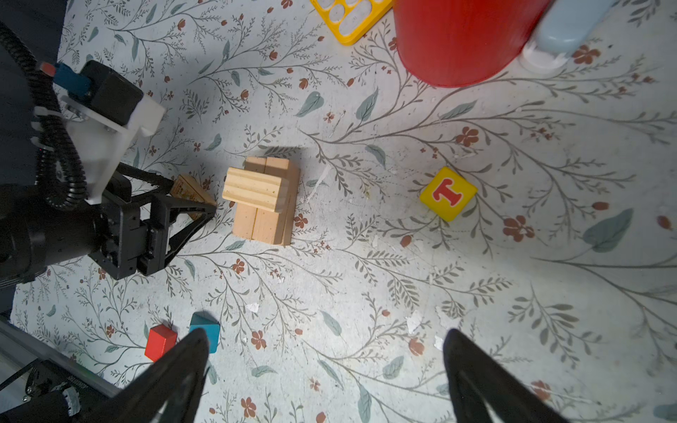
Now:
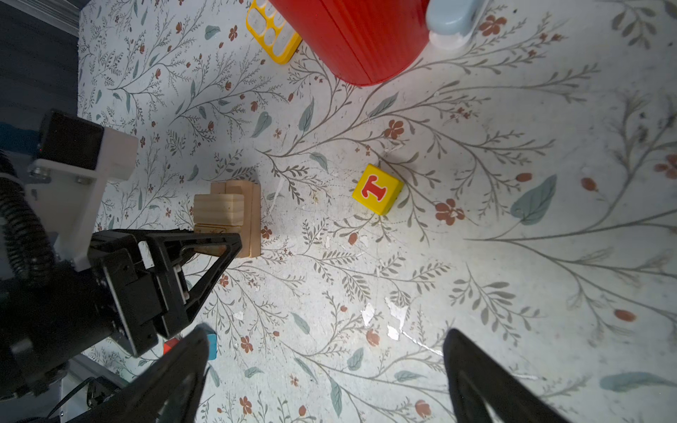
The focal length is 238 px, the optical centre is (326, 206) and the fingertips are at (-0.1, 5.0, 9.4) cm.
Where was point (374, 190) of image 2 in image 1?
[448, 194]
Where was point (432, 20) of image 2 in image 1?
[544, 34]
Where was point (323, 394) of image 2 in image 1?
[348, 402]
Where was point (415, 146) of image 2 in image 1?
[488, 157]
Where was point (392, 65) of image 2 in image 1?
[477, 71]
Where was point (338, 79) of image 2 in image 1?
[410, 74]
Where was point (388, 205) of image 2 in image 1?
[458, 212]
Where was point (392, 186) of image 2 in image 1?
[469, 193]
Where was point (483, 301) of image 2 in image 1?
[544, 322]
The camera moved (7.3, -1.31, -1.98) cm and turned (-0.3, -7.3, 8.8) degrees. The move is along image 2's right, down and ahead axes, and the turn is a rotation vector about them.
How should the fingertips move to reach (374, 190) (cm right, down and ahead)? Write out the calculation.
In image 1: (448, 194)
Lens distortion: small
Corrected for the turn = (448, 194) rotated by (0.3, 7.3, -8.8) degrees = (485, 169)
Parallax in x = 485 − 374 = 111 px
Pixels from centre = 485 − 326 = 159 px
Depth = (focal length × move right − pixels from centre × move ahead) / parallax = (238 × 7.3 − 159 × (-1.98)) / 111 = (1737.4 − (-314.82)) / 111 = 2052.22 / 111 = 18.5 cm
Right of the camera = (x − centre x) × depth / focal length = (374 − 326) × 18.5 / 238 = 3.7 cm
Down from the camera = (y − centre y) × depth / focal length = (190 − 206) × 18.5 / 238 = -1.2 cm
From the fingertips = (right, down, depth) − fingertips = (3.7, -1.2, 18.5) − (-0.1, 5.0, 9.4) = (3.8, -6.2, 9.1) cm
Between the fingers? no
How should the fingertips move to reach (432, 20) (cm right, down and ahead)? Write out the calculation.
In image 1: (544, 34)
Lens distortion: small
Corrected for the turn = (544, 34) rotated by (0.3, 7.3, -8.8) degrees = (573, -29)
Parallax in x = 573 − 432 = 141 px
Pixels from centre = 573 − 326 = 247 px
Depth = (focal length × move right − pixels from centre × move ahead) / parallax = (238 × 7.3 − 247 × (-1.98)) / 141 = (1737.4 − (-489.06)) / 141 = 2226.46 / 141 = 15.8 cm
Right of the camera ≈ 7.1 cm
Down from the camera ≈ -11.7 cm
From the fingertips = (right, down, depth) − fingertips = (7.1, -11.7, 15.8) − (-0.1, 5.0, 9.4) = (7.2, -16.7, 6.4) cm
Between the fingers? no
